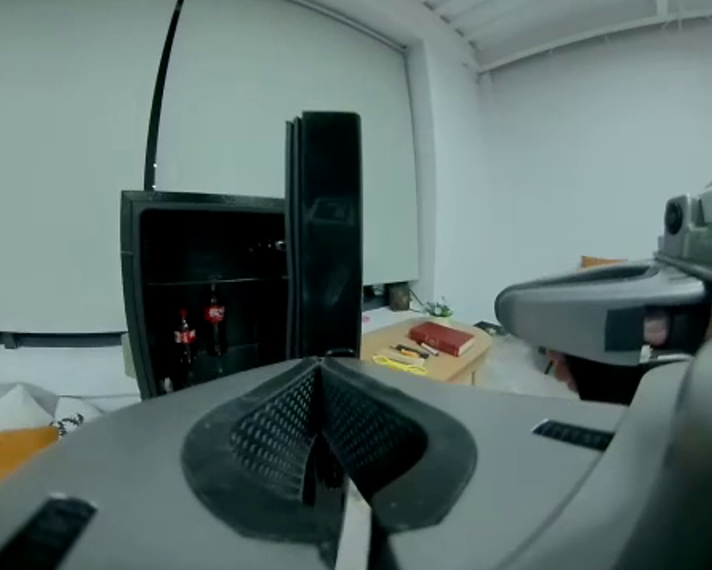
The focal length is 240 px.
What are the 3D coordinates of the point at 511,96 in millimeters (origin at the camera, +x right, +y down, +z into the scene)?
(1607, -1722, 1773)

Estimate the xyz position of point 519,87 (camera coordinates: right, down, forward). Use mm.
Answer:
(1678, -1783, 1687)

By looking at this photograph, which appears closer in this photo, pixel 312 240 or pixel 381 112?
pixel 312 240

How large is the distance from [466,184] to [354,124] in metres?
2.095

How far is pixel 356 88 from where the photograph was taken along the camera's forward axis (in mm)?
1285

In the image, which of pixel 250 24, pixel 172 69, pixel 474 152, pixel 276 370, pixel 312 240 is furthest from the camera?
pixel 474 152

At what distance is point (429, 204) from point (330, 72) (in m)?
1.127

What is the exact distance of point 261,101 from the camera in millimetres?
971

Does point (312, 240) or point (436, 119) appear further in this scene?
point (436, 119)

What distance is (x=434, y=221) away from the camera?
168.7 centimetres

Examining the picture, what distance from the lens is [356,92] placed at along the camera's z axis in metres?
1.287

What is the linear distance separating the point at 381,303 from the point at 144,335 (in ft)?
5.531

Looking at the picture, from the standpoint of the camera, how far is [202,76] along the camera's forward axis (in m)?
0.756

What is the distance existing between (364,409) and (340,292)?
0.210 ft

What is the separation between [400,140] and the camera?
1.577 meters

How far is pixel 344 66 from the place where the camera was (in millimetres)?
1199

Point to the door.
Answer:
[325,232]

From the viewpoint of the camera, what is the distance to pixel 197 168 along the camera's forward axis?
0.890 meters
